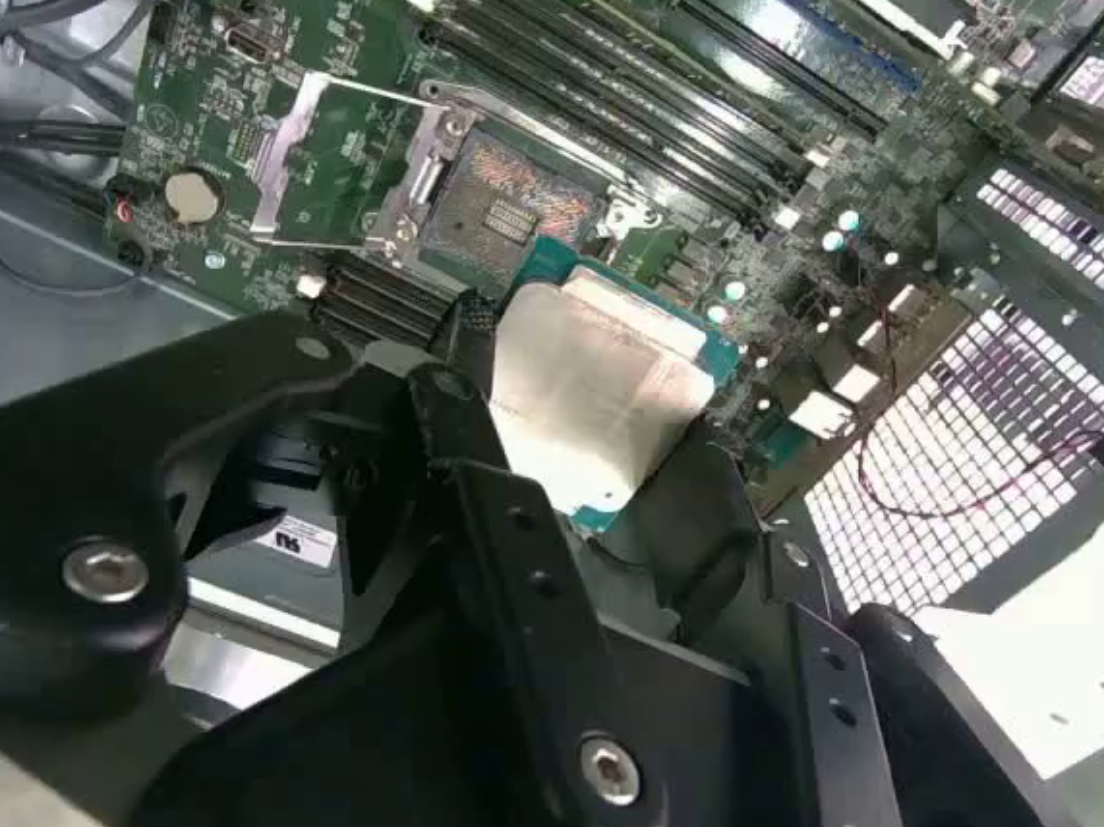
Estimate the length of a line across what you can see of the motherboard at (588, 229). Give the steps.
True span ≈ 33.1 cm
Edges: (107, 229), (934, 229)
Span in pixels = 934 − 107 = 827 px
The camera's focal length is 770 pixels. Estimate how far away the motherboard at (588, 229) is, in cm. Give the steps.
Depth = focal length × true span ÷ span in pixels = 770 × 33.1 ÷ 827 = 30.8 cm
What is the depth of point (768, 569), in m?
0.111
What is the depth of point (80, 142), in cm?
29.8
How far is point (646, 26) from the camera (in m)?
0.261
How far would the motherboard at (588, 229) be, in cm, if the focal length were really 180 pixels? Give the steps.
Depth = focal length × true span ÷ span in pixels = 180 × 33.1 ÷ 827 = 7.2 cm
